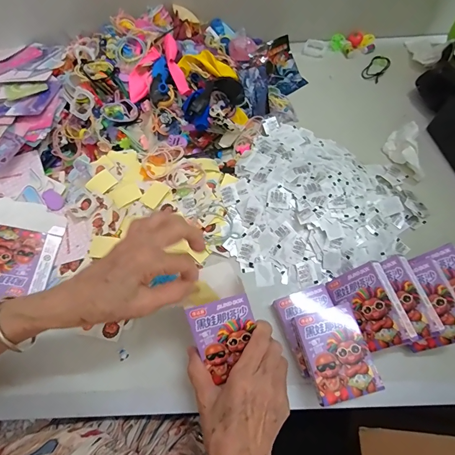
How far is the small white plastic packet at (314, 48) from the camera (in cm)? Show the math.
Opposite edges: (302, 48), (327, 48)
True span ≈ 4.7 cm
Apparent span = 327 - 302 = 25 px
Focal length ≈ 310 px
Distance = focal length * true span / apparent span = 310 * 4.7 / 25 = 58.3 cm
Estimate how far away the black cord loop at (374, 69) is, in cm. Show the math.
Opposite edges: (384, 56), (367, 79)
True span ≈ 5.4 cm
Apparent span = sqrt((384 - 367)^2 + (79 - 56)^2) = 29 px
Distance = focal length * true span / apparent span = 310 * 5.4 / 29 = 57.7 cm
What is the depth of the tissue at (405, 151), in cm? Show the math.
Opposite edges: (411, 121), (418, 181)
True span ≈ 9.2 cm
Apparent span = sqrt((418 - 411)^2 + (181 - 121)^2) = 60 px
Distance = focal length * true span / apparent span = 310 * 9.2 / 60 = 47.5 cm
